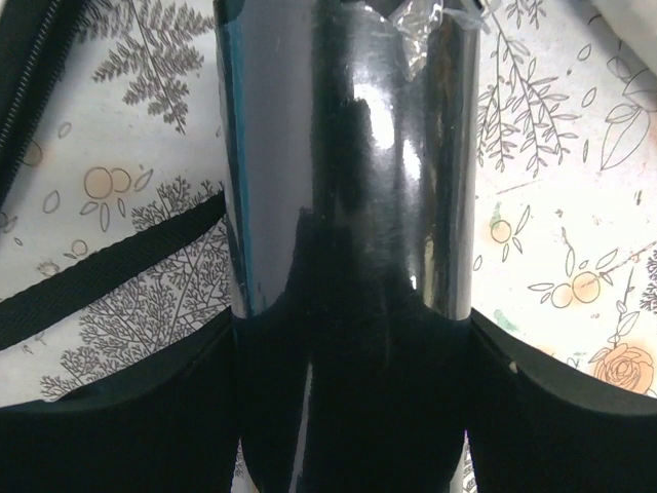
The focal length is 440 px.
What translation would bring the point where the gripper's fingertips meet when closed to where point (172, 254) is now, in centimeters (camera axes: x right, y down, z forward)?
(-6.5, -1.7, 1.4)

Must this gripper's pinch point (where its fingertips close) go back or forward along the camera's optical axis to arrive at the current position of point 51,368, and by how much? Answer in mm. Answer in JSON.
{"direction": "forward", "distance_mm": 23}

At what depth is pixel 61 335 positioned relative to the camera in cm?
16.9

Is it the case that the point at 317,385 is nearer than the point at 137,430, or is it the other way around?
the point at 137,430

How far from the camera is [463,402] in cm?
11.0

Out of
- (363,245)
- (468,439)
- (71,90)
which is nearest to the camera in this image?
(363,245)

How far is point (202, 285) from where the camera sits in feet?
0.544

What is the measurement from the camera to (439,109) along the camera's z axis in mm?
91

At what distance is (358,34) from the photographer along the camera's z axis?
0.084 metres

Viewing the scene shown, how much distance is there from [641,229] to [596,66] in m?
0.064

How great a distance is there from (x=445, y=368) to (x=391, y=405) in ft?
0.051

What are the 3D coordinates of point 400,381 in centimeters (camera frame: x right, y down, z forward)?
(1.6, 3.0, 9.7)

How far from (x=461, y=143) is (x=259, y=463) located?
0.297 feet

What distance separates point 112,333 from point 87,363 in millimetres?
15

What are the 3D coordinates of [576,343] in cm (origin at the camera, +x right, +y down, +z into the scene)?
(9.9, 3.9, 16.8)

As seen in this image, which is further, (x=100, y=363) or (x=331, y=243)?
(x=100, y=363)

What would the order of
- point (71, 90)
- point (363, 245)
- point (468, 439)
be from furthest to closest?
point (71, 90), point (468, 439), point (363, 245)

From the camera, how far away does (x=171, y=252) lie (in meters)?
0.162

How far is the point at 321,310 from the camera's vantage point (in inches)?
3.70

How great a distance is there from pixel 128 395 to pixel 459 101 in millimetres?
85

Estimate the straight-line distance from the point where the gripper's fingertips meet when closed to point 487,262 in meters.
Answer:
0.055

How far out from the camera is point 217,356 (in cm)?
10.3

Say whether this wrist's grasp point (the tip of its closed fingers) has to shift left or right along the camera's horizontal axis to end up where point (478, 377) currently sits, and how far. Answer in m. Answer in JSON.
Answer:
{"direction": "right", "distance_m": 0.027}

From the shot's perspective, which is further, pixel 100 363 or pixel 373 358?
pixel 100 363

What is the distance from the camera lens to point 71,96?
0.511 ft

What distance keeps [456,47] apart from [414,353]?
0.066m

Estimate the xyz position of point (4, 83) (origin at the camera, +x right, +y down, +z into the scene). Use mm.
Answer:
(-90, -46, 130)
